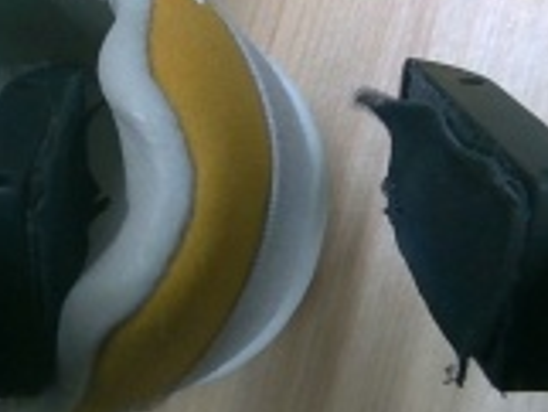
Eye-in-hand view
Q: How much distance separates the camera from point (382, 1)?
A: 14.0 cm
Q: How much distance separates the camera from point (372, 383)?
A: 14.5 cm
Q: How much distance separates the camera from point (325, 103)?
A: 14.0 cm
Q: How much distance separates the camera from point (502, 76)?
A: 14.1 cm
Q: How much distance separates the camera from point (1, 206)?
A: 7.1 cm
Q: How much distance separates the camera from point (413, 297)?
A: 14.5 cm
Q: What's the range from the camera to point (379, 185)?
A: 14.2 cm
